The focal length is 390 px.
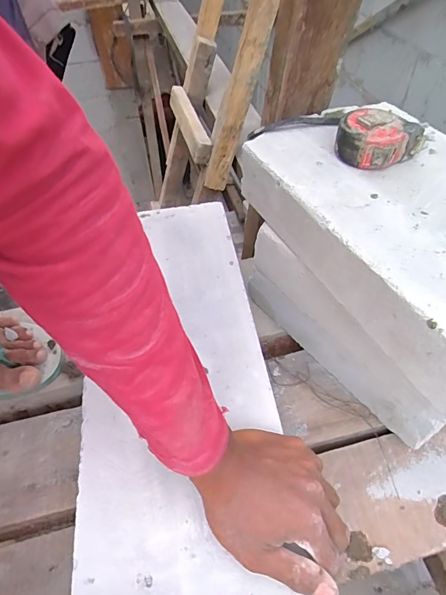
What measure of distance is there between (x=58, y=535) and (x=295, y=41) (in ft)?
1.937

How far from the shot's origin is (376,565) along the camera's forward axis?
373 mm

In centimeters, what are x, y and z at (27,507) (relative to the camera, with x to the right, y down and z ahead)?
(-20.9, 22.5, 41.1)

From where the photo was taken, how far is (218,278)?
1.650 ft

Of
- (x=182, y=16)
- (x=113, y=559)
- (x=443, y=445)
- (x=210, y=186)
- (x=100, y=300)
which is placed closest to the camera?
(x=100, y=300)

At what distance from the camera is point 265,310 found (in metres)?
0.545

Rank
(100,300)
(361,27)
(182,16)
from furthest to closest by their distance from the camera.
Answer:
1. (182,16)
2. (361,27)
3. (100,300)

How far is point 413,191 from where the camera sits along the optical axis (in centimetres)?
36.0

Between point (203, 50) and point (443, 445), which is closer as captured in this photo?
point (443, 445)

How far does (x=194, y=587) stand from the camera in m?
0.306

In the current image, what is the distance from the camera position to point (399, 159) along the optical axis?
0.386 metres

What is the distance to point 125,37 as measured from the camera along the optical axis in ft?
6.031

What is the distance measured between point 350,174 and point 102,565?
1.364 ft

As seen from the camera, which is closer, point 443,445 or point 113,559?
point 113,559

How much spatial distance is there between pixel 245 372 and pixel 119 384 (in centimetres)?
18.1

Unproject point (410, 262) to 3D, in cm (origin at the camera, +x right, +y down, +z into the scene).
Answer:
(15.2, -2.8, 31.2)

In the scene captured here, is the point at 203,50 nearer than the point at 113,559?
No

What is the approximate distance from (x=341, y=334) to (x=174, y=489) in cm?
22.4

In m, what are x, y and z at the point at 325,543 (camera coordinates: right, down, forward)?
(0.081, 0.194, 0.305)

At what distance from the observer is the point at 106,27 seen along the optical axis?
1884 mm

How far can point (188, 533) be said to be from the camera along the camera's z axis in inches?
12.90

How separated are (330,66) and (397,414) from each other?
1.314ft

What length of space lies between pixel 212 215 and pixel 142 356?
1.156ft
